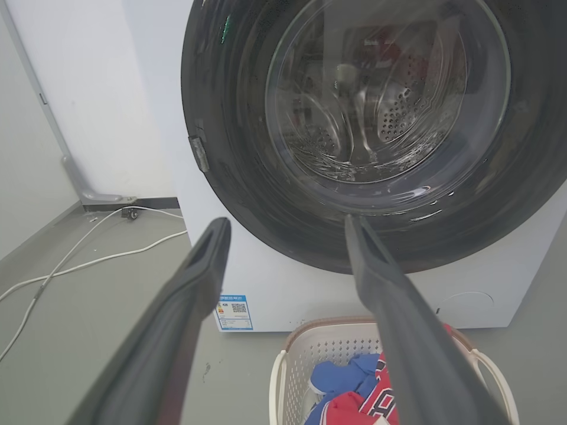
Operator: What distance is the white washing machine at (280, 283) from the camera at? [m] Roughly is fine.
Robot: 0.54
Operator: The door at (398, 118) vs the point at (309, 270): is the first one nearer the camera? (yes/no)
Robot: Yes
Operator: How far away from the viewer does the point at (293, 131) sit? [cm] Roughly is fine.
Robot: 42
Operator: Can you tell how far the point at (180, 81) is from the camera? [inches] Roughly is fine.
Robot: 14
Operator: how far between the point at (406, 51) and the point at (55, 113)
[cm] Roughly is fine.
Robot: 118
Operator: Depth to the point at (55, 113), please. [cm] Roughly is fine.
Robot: 103
